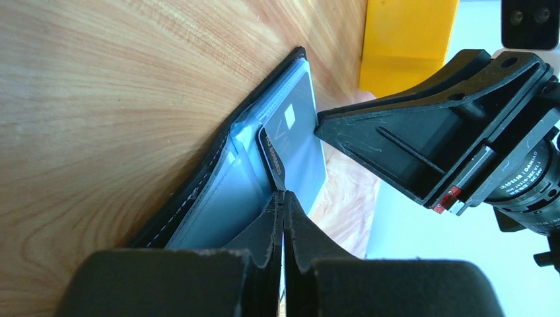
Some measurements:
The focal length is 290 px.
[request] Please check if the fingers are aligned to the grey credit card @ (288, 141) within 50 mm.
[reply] yes
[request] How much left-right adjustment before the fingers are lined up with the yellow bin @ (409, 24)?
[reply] In the left-right direction, the yellow bin @ (409, 24) is displaced from the claw by 113 mm to the right.
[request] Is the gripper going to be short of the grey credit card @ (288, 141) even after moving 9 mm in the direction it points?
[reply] yes
